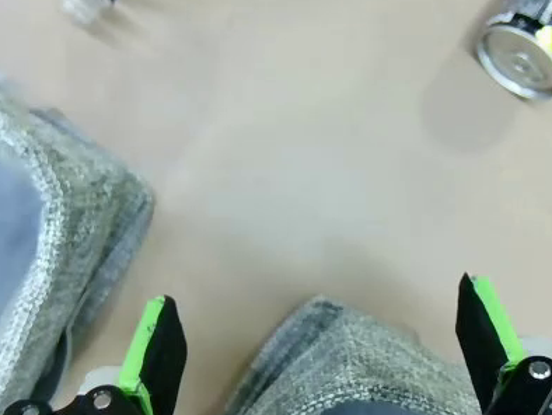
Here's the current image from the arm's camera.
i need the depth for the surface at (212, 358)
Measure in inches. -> 9.1 in.
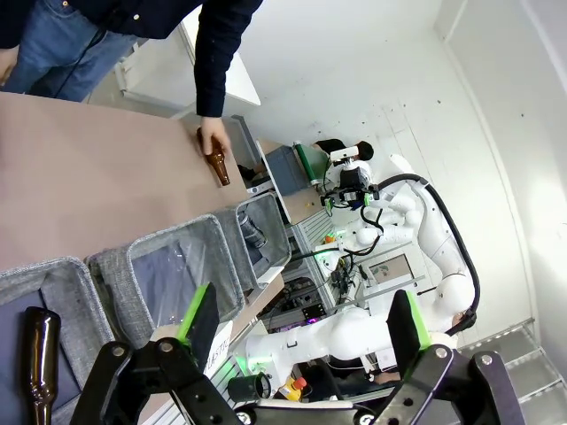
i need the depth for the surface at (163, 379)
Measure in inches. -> 3.7 in.
